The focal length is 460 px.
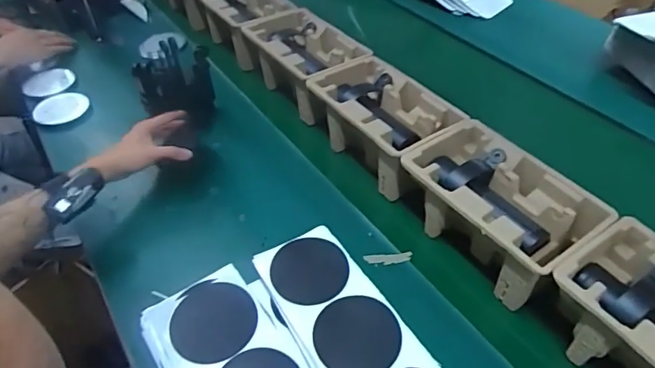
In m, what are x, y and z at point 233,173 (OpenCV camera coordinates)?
(-0.151, -0.016, 0.735)

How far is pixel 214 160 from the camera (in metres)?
0.756

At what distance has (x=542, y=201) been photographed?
0.583 m

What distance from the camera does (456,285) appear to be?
0.580 meters

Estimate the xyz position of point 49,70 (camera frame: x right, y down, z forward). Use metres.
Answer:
(-0.569, -0.232, 0.935)

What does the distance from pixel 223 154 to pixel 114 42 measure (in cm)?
47.2

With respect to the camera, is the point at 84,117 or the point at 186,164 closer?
the point at 186,164

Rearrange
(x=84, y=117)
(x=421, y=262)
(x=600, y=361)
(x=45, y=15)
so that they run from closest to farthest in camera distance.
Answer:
(x=600, y=361) → (x=421, y=262) → (x=84, y=117) → (x=45, y=15)

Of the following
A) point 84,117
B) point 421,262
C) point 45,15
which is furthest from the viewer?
point 45,15

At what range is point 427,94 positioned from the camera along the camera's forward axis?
0.698 meters

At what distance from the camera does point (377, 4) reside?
51.78 inches

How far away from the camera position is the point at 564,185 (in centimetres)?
56.6

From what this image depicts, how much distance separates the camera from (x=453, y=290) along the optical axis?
57.4 cm

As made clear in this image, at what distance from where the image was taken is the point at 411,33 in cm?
125.1

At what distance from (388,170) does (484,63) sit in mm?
580

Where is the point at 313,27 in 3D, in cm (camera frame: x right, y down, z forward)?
(-2.7, -29.7, 86.6)

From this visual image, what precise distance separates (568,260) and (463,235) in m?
0.170

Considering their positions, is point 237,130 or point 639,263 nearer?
point 639,263

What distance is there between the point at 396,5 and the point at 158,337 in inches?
41.79

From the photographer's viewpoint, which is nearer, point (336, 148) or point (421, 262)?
point (421, 262)

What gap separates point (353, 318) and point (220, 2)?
28.71 inches

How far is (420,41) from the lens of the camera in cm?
122.5

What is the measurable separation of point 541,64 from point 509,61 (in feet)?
0.224
